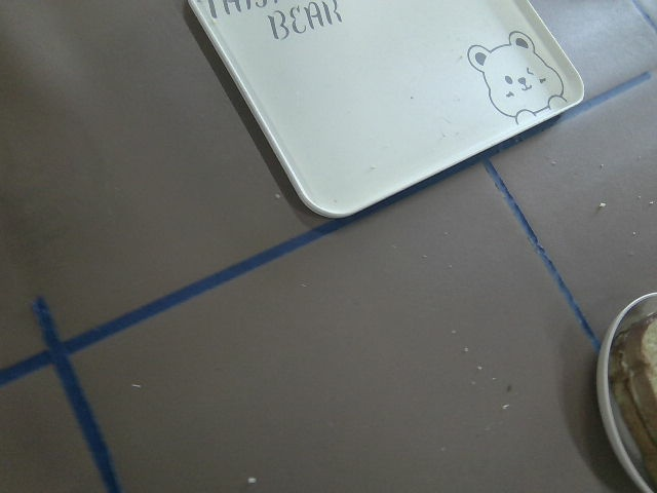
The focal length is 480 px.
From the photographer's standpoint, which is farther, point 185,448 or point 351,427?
point 351,427

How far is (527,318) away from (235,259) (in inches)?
10.14

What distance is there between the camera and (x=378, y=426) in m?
0.346

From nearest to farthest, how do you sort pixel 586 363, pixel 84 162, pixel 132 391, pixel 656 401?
pixel 132 391, pixel 84 162, pixel 656 401, pixel 586 363

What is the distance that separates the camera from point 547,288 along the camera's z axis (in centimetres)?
43.6

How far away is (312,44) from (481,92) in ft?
0.577

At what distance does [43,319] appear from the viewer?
0.293m

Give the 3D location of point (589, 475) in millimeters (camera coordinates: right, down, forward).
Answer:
(216, 187, 394)

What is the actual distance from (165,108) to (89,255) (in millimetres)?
123

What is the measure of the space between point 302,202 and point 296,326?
96 millimetres

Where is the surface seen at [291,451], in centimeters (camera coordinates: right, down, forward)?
(-2.6, 13.6, 32.1)

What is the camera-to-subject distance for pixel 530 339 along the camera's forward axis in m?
0.413

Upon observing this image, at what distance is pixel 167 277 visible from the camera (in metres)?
0.324

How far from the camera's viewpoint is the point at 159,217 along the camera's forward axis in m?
0.334

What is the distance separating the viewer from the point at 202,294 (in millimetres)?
329

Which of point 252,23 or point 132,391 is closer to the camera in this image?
point 132,391

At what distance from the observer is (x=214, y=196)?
351 millimetres

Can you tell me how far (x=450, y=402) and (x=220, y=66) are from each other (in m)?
0.321

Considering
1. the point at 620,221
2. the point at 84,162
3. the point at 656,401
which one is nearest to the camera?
the point at 84,162

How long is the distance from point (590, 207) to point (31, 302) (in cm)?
49.4

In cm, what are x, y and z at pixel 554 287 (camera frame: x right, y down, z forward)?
(20.8, 3.5, 43.9)

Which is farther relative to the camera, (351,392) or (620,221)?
(620,221)

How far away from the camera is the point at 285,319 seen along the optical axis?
0.345 m
